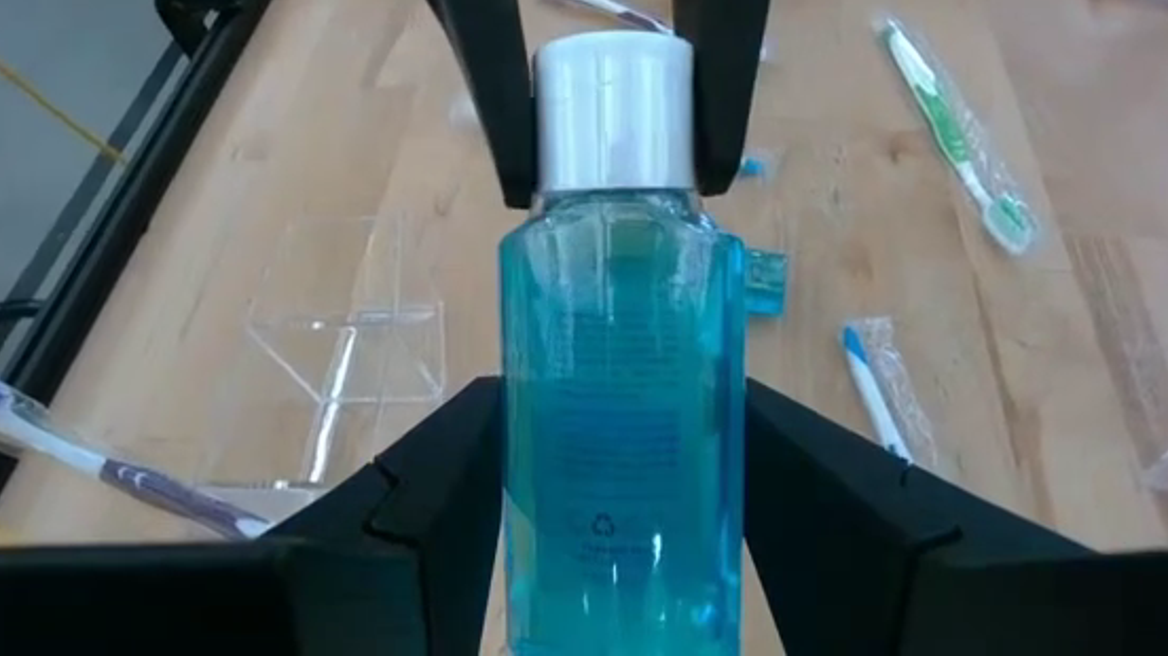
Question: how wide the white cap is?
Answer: 0.021 m.

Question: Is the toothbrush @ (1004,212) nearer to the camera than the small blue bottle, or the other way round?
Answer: The small blue bottle.

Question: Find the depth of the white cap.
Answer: 0.090 m.

